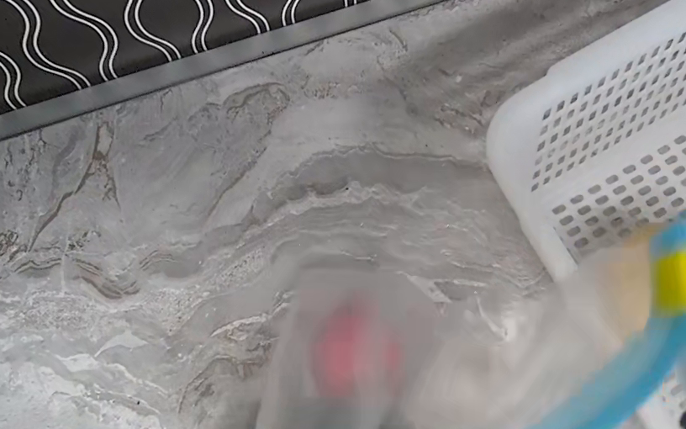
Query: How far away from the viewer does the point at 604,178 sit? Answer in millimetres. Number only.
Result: 424
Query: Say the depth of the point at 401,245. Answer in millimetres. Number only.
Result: 424
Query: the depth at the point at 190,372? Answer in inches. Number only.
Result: 15.8
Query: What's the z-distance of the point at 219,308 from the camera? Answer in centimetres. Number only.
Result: 41.7
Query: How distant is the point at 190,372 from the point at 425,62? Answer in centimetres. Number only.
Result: 29.6
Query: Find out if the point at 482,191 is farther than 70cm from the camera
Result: No
